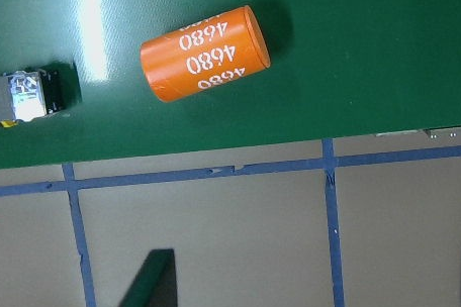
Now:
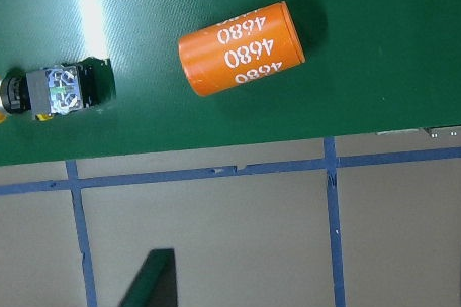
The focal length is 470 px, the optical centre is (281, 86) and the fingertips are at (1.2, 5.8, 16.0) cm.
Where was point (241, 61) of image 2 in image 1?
[203, 67]
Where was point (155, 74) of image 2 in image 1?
[123, 79]
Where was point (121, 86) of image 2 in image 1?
[88, 91]
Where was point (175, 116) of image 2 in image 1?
[142, 122]
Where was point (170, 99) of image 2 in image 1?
[137, 104]
